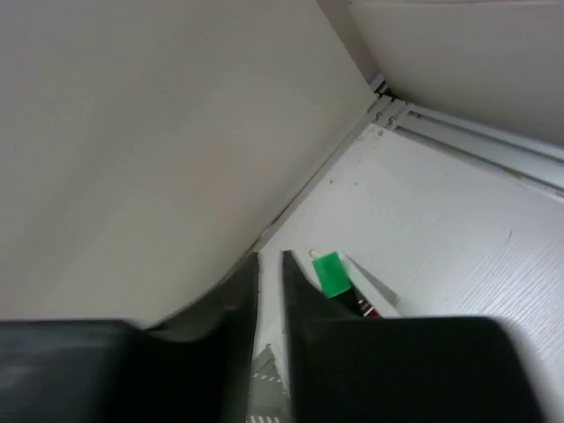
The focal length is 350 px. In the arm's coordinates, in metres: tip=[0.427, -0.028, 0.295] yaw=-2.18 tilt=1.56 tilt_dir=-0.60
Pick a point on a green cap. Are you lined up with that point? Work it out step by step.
Green cap: at (330, 269)
Spot straight below the gripper: (463, 381)
Gap right in the image ≈ -0.045 m
Gap up in the image ≈ 0.068 m
Image right, in the arm's axes = (cos(yaw), sin(yaw)) = (cos(-2.18), sin(-2.18)) = (-0.572, -0.820)
Image up, in the arm's axes = (-sin(yaw), cos(yaw)) = (0.820, -0.572)
Move = gap right * image right + gap up * image up = -0.045 * (-0.572, -0.820) + 0.068 * (0.820, -0.572) = (0.082, -0.002) m
Target = tip + move = (0.427, -0.028) + (0.082, -0.002) = (0.509, -0.030) m
Length of the move = sqrt(0.082^2 + (-0.002)^2) = 0.082 m
Lined up (within 0.02 m)? 0.082 >= 0.02, so no
